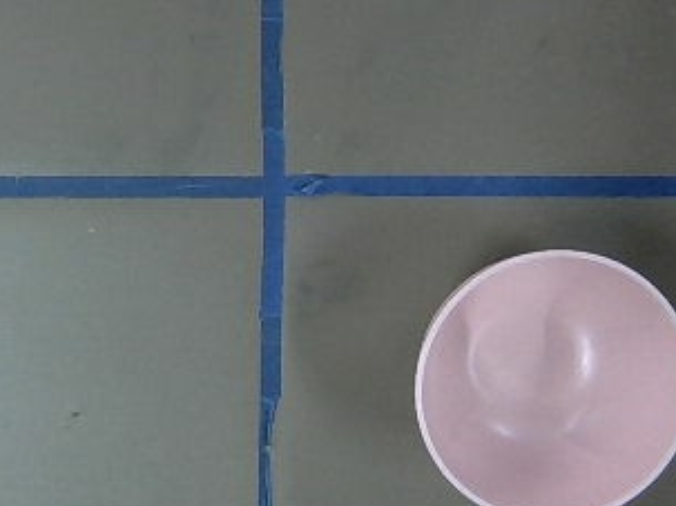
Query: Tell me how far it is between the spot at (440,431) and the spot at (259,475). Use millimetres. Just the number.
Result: 92
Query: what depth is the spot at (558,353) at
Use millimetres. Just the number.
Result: 502
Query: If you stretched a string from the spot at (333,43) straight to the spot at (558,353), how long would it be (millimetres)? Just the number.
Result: 181
